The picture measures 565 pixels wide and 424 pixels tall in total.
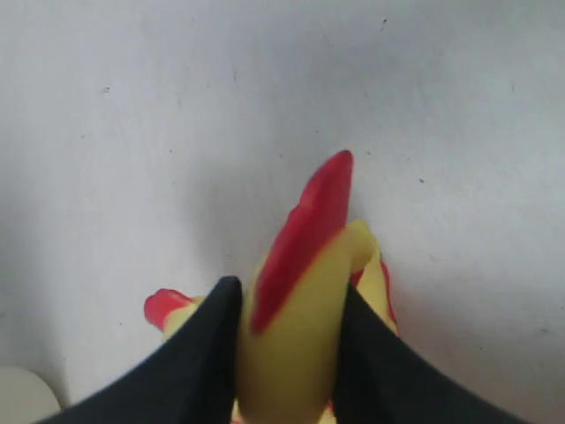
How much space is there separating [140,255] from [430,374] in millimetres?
225

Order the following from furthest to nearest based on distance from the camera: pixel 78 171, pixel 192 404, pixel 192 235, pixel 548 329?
pixel 78 171, pixel 192 235, pixel 548 329, pixel 192 404

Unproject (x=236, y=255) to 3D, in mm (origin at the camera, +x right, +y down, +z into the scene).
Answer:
(-25, 36, 243)

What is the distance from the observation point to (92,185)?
30.0 centimetres

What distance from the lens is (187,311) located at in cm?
16.2

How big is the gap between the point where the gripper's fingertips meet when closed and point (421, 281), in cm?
10.2

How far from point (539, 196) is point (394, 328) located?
0.085 metres

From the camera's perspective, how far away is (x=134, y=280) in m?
0.265

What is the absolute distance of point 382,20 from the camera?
24.1cm

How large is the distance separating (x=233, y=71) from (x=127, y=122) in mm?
85

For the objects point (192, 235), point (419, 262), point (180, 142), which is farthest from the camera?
point (180, 142)

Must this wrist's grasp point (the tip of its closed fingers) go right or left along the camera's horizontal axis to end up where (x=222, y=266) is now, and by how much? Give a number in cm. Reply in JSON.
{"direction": "left", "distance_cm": 3.5}

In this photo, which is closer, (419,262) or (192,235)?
(419,262)

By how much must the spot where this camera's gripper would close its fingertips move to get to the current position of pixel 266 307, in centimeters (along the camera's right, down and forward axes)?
(-0.5, -0.6, -2.4)

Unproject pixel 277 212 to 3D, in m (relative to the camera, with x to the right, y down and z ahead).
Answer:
(-0.002, 0.012, 0.239)

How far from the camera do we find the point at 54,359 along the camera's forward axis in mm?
272

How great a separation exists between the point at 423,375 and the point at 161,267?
21.2 cm

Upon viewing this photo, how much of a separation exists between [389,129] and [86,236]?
20.5 cm

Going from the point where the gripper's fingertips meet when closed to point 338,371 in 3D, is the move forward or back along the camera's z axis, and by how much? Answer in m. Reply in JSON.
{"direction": "back", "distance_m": 0.020}

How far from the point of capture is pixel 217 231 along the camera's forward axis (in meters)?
0.251

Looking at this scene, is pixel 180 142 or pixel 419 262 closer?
pixel 419 262

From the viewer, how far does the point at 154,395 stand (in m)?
0.065

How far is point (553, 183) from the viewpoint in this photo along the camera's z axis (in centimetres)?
18.8

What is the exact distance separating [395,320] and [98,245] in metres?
0.192

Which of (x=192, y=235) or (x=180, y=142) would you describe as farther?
(x=180, y=142)

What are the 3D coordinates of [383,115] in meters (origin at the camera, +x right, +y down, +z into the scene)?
(0.053, -0.040, 0.227)

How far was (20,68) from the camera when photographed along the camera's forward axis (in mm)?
366
